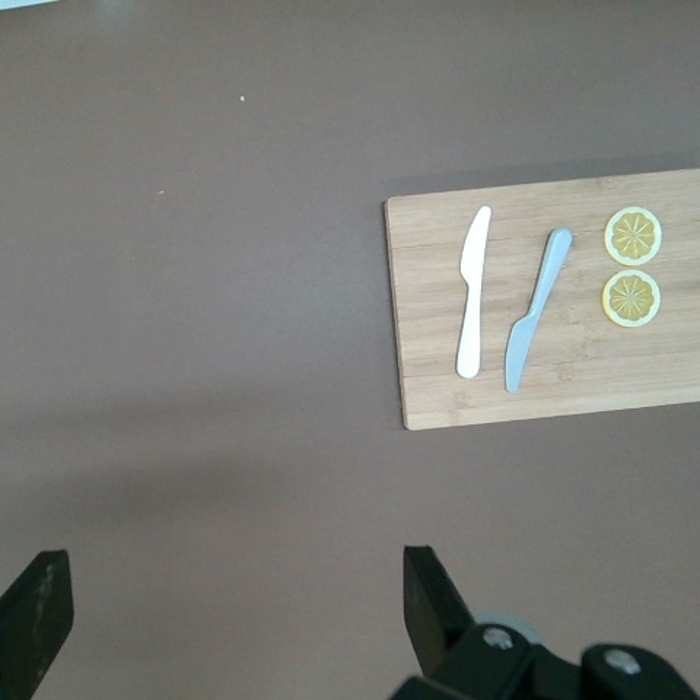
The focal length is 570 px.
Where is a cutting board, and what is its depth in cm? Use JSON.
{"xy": [586, 365], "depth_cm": 57.2}
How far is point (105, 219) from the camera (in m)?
0.579
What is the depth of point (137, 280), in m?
0.581
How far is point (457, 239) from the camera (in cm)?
56.5
